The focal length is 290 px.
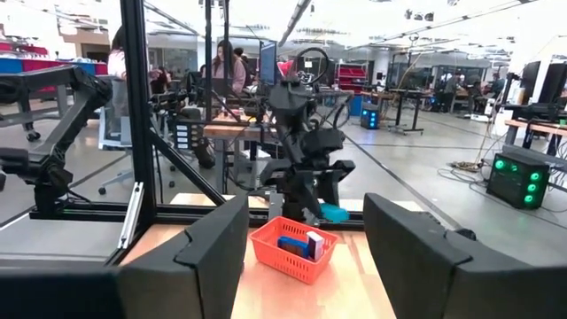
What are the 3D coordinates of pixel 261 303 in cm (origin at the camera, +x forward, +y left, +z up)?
(47.7, 3.4, -24.4)

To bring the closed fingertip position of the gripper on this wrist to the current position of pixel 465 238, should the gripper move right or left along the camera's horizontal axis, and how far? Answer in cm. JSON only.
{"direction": "right", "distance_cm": 3.4}

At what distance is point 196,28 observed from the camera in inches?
187.37

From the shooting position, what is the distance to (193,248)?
0.212ft

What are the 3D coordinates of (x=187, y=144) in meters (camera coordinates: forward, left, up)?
(2.014, 0.663, 0.085)

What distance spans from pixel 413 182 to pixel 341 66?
3185mm

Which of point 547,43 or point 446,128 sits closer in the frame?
point 547,43

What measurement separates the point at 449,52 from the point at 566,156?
3224 mm

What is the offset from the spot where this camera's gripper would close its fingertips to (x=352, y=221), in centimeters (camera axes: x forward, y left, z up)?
(62.6, -16.8, -14.7)

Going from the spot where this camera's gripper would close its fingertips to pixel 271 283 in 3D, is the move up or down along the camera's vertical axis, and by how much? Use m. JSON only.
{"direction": "down", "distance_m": 0.212}

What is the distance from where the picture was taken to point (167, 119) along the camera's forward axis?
198.0 centimetres

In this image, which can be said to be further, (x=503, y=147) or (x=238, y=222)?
(x=503, y=147)

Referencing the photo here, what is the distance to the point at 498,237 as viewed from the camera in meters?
2.36

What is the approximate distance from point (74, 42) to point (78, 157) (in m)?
2.15

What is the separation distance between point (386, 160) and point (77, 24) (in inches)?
205.98

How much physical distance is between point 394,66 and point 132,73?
5.99 m

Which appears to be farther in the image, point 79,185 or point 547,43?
point 547,43

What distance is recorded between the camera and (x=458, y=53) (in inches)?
218.99

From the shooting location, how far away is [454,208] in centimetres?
285.8

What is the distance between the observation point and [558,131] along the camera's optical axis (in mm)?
2718

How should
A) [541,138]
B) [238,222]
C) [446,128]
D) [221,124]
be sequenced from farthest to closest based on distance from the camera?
1. [446,128]
2. [541,138]
3. [221,124]
4. [238,222]

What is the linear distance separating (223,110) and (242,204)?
2.40 metres

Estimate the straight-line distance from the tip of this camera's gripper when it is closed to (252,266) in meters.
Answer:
0.51

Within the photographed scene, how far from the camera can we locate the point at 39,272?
0.114ft

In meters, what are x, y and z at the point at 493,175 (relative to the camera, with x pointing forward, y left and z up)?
(3.213, -2.375, -0.212)

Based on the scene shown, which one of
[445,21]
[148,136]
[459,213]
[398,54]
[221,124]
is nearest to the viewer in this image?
[148,136]

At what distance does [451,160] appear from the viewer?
14.329 feet
